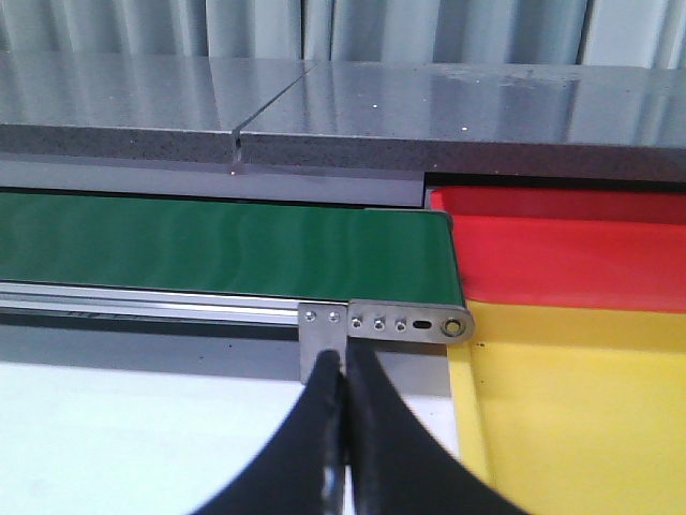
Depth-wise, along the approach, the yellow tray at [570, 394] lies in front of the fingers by 8 inches.
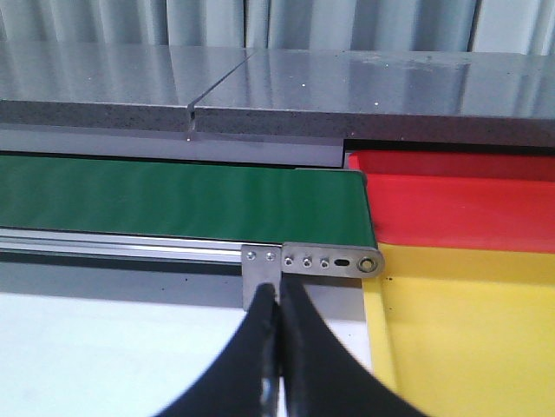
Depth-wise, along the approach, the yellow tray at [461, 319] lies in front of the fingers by 8 inches.
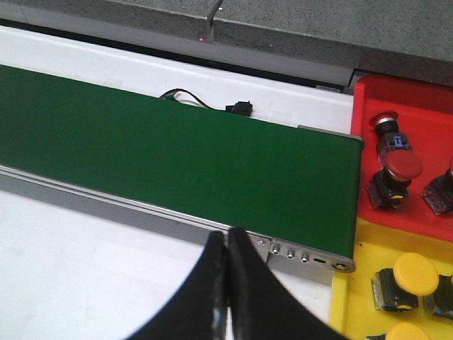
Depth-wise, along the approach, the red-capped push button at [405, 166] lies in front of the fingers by 10 inches.
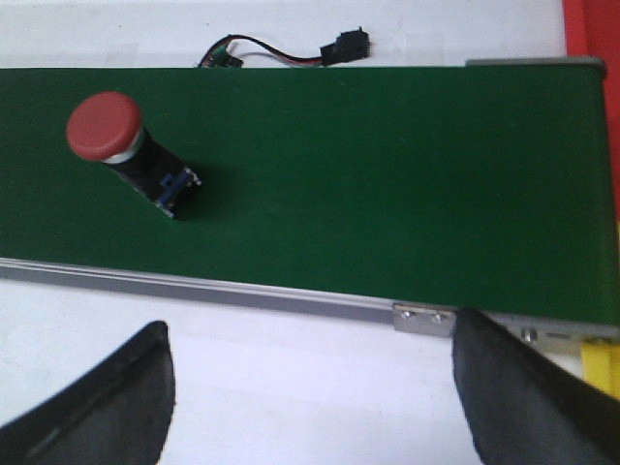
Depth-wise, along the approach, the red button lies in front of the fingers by 5 inches.
